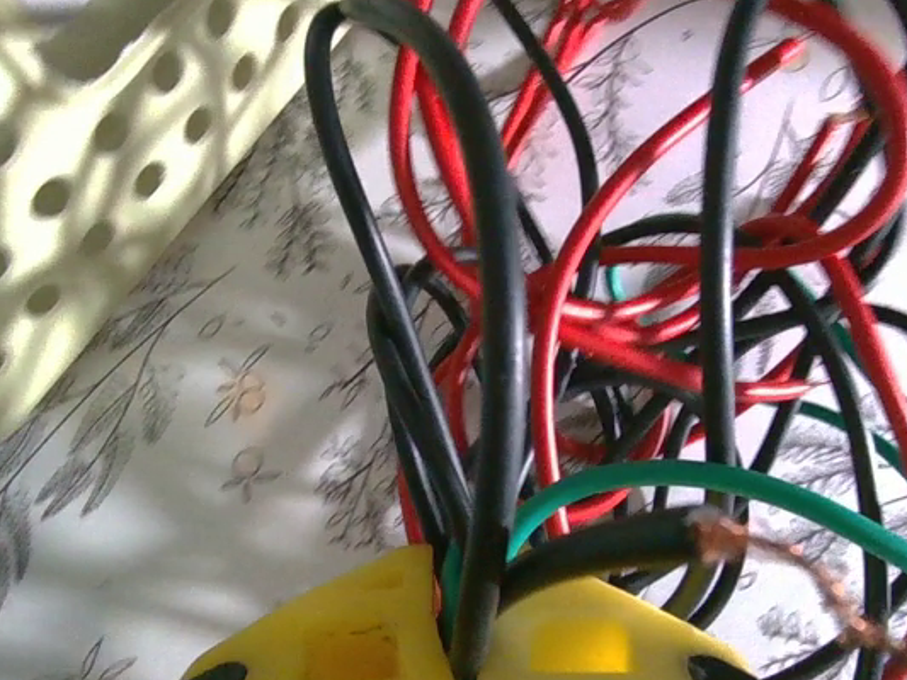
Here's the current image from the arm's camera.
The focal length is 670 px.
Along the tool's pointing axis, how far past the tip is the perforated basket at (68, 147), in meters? 0.038 meters
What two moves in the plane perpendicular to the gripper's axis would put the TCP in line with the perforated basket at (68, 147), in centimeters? left: 6.3 centimeters and up: 5.4 centimeters
